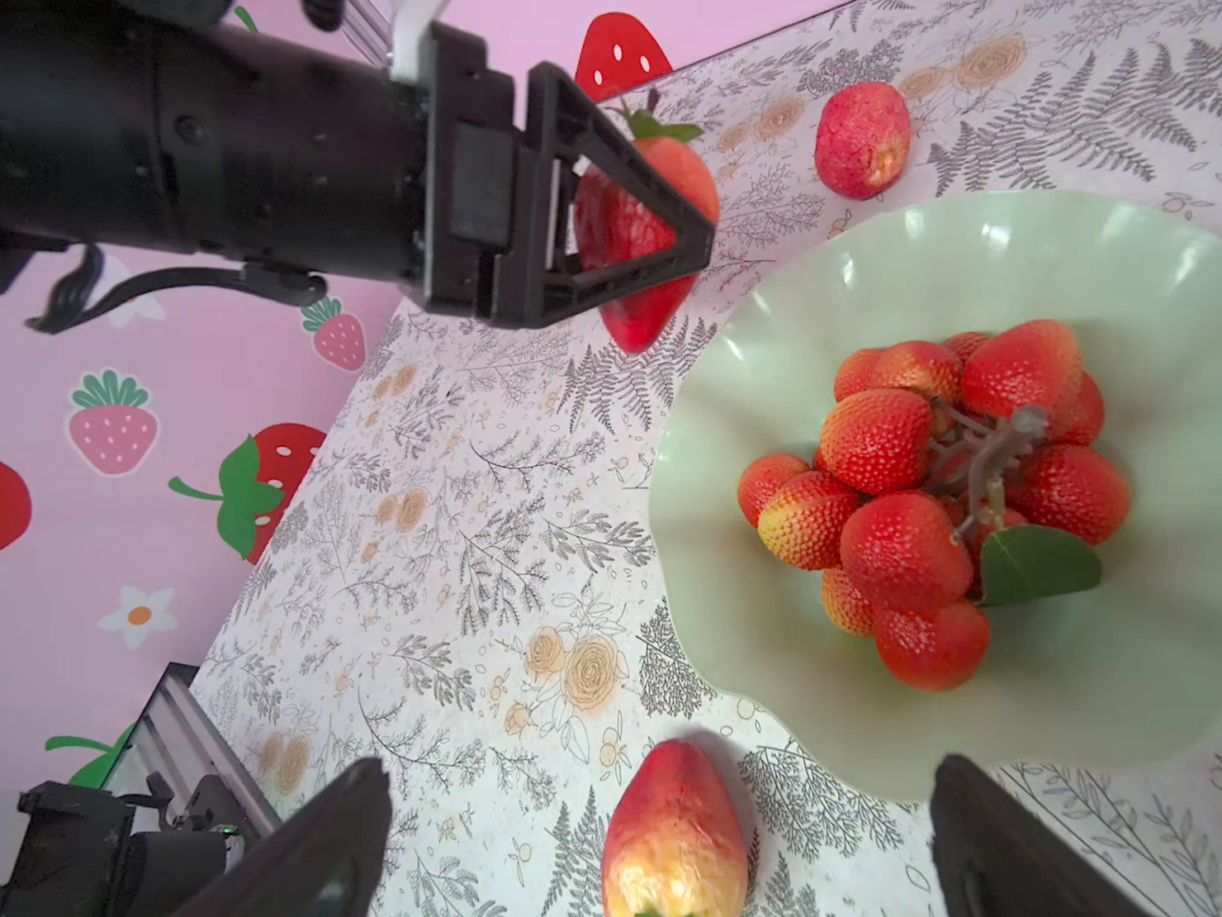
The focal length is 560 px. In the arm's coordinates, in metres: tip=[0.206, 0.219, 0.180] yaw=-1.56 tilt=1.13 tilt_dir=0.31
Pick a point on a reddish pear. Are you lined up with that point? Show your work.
Reddish pear: pixel (642, 240)
Where the gripper would land if lowered straight down: (885, 827)
Gap right in the picture ~ -0.005 m
Gap up in the picture ~ 0.144 m
Picture right, in the arm's axes = (cos(yaw), sin(yaw)) = (cos(-1.56), sin(-1.56)) = (0.011, -1.000)
Picture up, in the arm's axes = (-sin(yaw), cos(yaw)) = (1.000, 0.011)
Move = gap right * picture right + gap up * picture up = -0.005 * (0.011, -1.000) + 0.144 * (1.000, 0.011) = (0.144, 0.007) m
Goal = tip + move = (0.206, 0.219) + (0.144, 0.007) = (0.350, 0.226) m
Length of the move = sqrt(0.144**2 + 0.007**2) = 0.144 m
Lined up (within 0.02 m)? 0.144 >= 0.02, so no
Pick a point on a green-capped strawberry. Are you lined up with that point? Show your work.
Green-capped strawberry: pixel (671, 849)
Where the gripper would land if lowered straight down: (885, 827)
Gap right in the picture ~ -0.068 m
Gap up in the picture ~ -0.006 m
Picture right, in the arm's axes = (cos(yaw), sin(yaw)) = (cos(-1.56), sin(-1.56)) = (0.011, -1.000)
Picture up, in the arm's axes = (-sin(yaw), cos(yaw)) = (1.000, 0.011)
Move = gap right * picture right + gap up * picture up = -0.068 * (0.011, -1.000) + (-0.006) * (1.000, 0.011) = (-0.007, 0.068) m
Goal = tip + move = (0.206, 0.219) + (-0.007, 0.068) = (0.199, 0.287) m
Length of the move = sqrt((-0.007)**2 + 0.068**2) = 0.068 m
Lined up (within 0.02 m)? 0.068 >= 0.02, so no
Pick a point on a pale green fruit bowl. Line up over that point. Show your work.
Pale green fruit bowl: pixel (1164, 292)
Where the gripper would land if lowered straight down: (885, 827)
Gap right in the picture ~ 0.142 m
Gap up in the picture ~ 0.146 m
Picture right, in the arm's axes = (cos(yaw), sin(yaw)) = (cos(-1.56), sin(-1.56)) = (0.011, -1.000)
Picture up, in the arm's axes = (-sin(yaw), cos(yaw)) = (1.000, 0.011)
Move = gap right * picture right + gap up * picture up = 0.142 * (0.011, -1.000) + 0.146 * (1.000, 0.011) = (0.148, -0.140) m
Goal = tip + move = (0.206, 0.219) + (0.148, -0.140) = (0.354, 0.079) m
Length of the move = sqrt(0.148**2 + (-0.140)**2) = 0.204 m
Lined up to begin with (within 0.02 m)? 0.204 >= 0.02, so no
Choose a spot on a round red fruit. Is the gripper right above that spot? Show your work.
Round red fruit: pixel (861, 139)
Where the gripper would land if lowered straight down: (885, 827)
Gap right in the picture ~ 0.068 m, ignoring height (the point only appears left of the landing spot because of the viewpoint)
Gap up in the picture ~ 0.316 m
Picture right, in the arm's axes = (cos(yaw), sin(yaw)) = (cos(-1.56), sin(-1.56)) = (0.011, -1.000)
Picture up, in the arm's axes = (-sin(yaw), cos(yaw)) = (1.000, 0.011)
Move = gap right * picture right + gap up * picture up = 0.068 * (0.011, -1.000) + 0.316 * (1.000, 0.011) = (0.317, -0.065) m
Goal = tip + move = (0.206, 0.219) + (0.317, -0.065) = (0.523, 0.154) m
Length of the move = sqrt(0.317**2 + (-0.065)**2) = 0.324 m
Lined up (within 0.02 m)? 0.324 >= 0.02, so no
